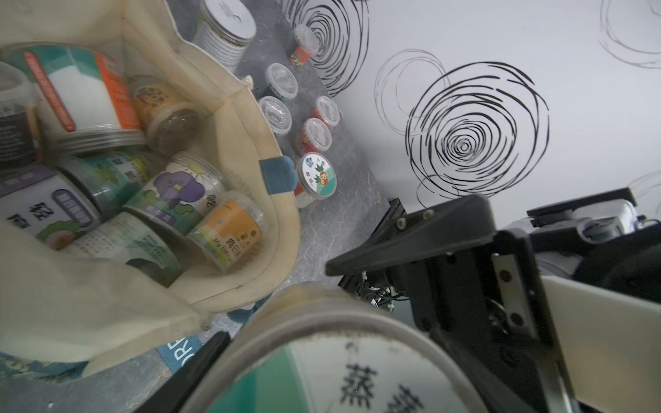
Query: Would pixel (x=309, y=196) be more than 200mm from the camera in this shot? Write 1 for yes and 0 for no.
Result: 1
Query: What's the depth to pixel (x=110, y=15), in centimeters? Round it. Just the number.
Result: 21
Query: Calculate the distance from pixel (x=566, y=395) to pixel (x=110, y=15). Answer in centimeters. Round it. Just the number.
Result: 40
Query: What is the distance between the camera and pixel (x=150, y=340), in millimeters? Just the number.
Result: 154
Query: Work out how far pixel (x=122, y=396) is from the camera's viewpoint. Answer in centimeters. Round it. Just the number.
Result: 24
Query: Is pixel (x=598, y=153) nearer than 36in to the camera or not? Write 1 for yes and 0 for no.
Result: 1
